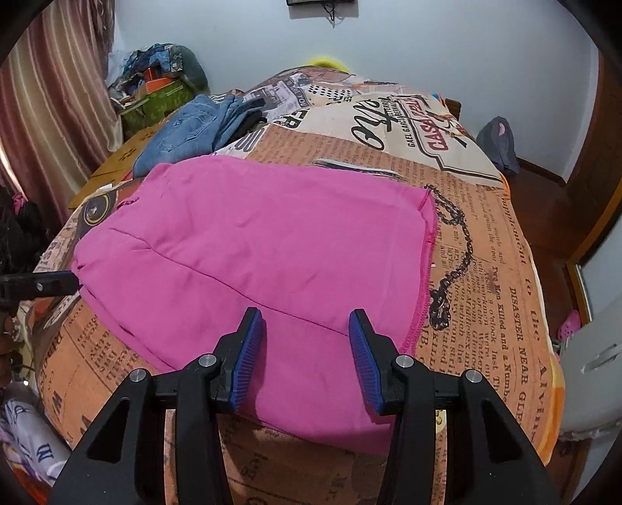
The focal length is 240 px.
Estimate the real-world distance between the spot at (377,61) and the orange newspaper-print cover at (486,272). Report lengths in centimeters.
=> 148.9 centimeters
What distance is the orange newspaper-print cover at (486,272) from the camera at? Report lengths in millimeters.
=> 197 millimeters
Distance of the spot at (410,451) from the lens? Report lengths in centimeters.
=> 3.9 centimeters
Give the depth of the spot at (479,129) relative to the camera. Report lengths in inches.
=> 45.3 inches
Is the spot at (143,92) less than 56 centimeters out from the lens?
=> nope
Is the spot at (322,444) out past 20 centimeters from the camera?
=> nope
